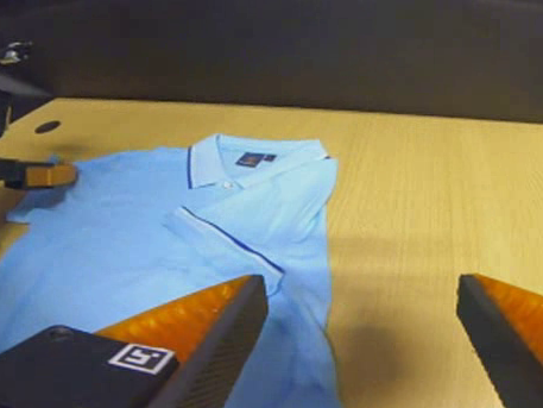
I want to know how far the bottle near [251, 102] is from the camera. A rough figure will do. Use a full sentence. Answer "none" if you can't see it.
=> none
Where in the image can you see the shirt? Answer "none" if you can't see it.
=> [132, 255]
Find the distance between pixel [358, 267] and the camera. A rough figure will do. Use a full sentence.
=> The distance from the camera to pixel [358, 267] is 34 cm.
